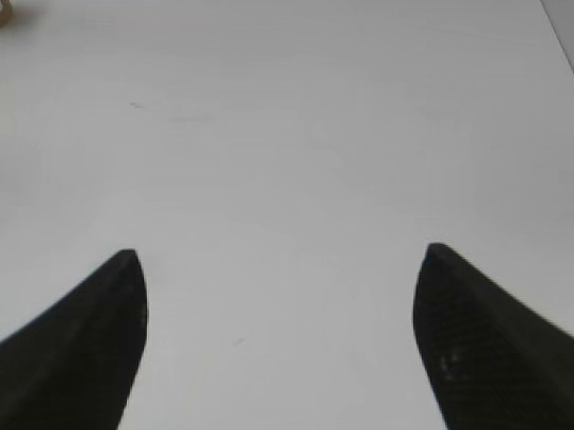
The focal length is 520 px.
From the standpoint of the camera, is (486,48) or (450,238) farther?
(486,48)

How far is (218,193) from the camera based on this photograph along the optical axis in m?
0.389

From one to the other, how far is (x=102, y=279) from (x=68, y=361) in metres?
0.023

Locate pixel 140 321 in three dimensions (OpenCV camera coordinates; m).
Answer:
(-0.032, 0.023, 0.116)

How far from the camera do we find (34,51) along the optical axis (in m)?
0.466

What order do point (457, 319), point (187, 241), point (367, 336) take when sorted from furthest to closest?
point (187, 241)
point (367, 336)
point (457, 319)

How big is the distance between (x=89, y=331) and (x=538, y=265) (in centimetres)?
35.1

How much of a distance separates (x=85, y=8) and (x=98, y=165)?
0.205m

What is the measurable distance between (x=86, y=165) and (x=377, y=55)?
0.931 feet

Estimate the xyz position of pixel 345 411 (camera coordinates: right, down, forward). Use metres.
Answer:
(0.033, 0.113, 0.308)

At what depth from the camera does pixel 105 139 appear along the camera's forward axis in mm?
412

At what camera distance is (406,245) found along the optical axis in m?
0.373

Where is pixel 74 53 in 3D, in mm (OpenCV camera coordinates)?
(-193, -147, 467)

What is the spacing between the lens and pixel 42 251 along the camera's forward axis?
35.3 centimetres

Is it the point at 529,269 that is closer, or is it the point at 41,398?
the point at 41,398

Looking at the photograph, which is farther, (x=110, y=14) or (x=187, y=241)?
(x=110, y=14)

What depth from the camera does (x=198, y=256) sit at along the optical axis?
35.8cm

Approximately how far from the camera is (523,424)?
0.077 metres

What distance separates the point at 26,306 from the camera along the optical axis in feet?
1.088

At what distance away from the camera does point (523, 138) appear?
1.441 ft

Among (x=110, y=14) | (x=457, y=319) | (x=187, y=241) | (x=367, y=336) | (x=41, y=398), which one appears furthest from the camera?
(x=110, y=14)

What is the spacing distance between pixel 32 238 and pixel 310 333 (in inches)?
7.84

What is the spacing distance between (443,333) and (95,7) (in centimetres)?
51.2
